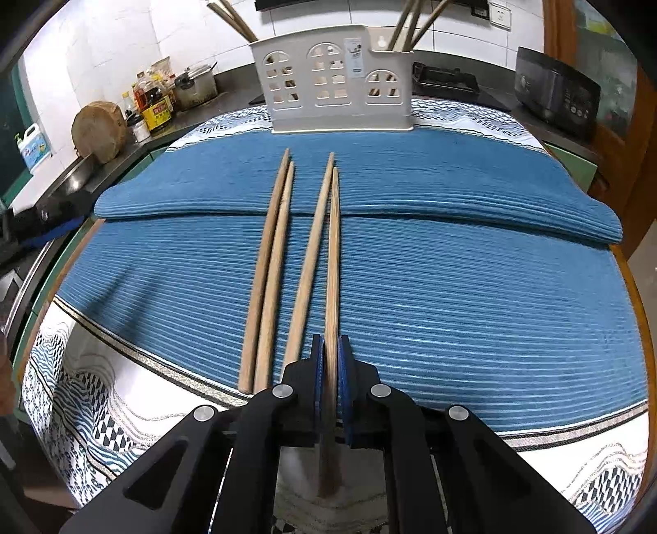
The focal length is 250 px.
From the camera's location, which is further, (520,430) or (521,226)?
(521,226)

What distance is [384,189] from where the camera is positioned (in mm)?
188

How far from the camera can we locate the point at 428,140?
24.5cm

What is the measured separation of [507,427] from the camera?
0.086 m

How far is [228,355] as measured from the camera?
133 millimetres

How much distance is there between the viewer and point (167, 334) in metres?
0.146

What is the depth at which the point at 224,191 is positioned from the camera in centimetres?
22.4

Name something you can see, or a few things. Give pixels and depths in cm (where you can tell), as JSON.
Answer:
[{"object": "blue ribbed cloth", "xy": [472, 287], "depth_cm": 13.7}, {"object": "wooden chopping block", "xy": [98, 131]}, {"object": "steel pot", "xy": [195, 86], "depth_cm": 72.4}, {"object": "white perforated utensil holder", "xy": [332, 88], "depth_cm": 23.5}]

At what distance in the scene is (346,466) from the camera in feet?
0.303

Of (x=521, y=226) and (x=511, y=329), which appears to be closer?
(x=511, y=329)

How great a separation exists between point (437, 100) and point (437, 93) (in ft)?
0.807

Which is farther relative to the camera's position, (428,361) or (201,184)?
(201,184)

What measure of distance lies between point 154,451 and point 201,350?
0.315 ft

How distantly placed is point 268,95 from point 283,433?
1.150ft

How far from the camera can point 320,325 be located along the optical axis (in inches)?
5.43

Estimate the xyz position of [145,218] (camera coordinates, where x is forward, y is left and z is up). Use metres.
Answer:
(0.247, 0.225, 0.076)

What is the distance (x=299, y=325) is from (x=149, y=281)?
14.7 centimetres

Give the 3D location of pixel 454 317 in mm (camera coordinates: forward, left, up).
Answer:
(128, -71, -21)
